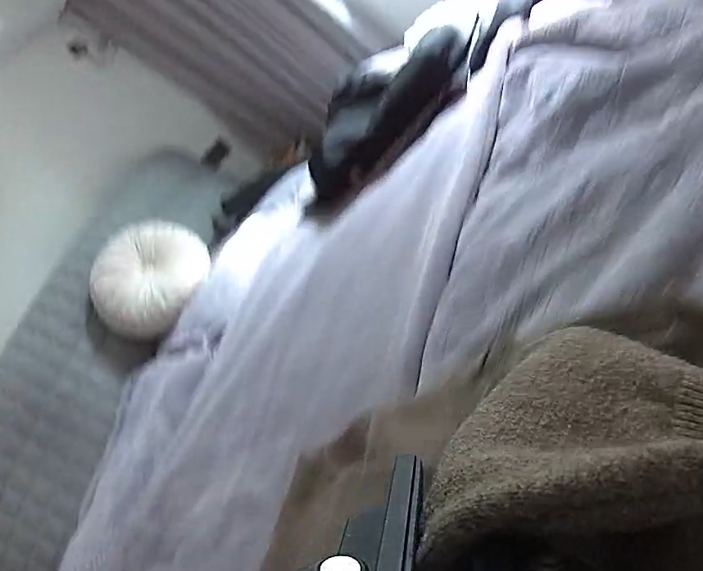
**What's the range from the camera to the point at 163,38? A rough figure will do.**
About 202 cm.

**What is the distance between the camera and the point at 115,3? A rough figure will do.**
About 191 cm.

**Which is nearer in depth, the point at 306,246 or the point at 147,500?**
The point at 147,500.

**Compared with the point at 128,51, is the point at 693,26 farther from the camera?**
No.

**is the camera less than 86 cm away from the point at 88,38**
No.

